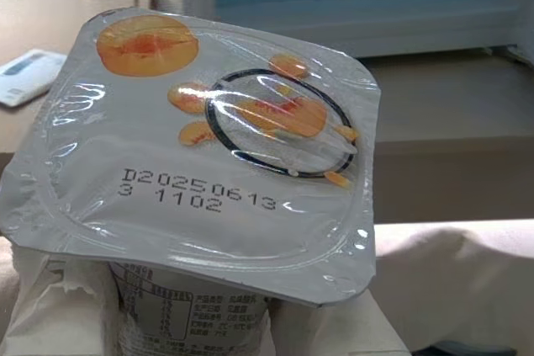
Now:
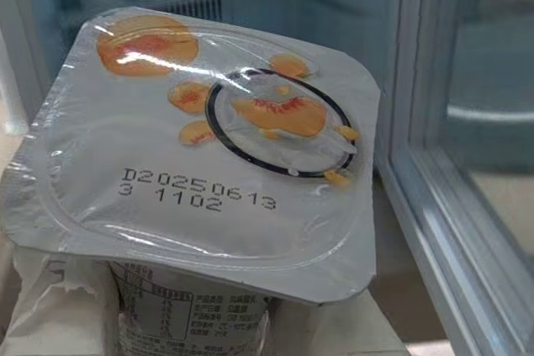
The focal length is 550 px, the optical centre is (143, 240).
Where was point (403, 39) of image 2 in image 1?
out of view
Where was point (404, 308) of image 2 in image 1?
out of view
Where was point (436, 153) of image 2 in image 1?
out of view
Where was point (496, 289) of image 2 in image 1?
out of view
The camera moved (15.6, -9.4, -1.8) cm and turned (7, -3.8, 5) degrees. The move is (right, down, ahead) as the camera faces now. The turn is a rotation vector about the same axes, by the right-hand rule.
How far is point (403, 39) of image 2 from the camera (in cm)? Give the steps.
Same point in image 1: out of view, so can't triangulate
Depth ≈ 46.7 cm
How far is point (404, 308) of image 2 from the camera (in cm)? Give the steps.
Same point in image 1: out of view, so can't triangulate
Depth ≈ 49.7 cm
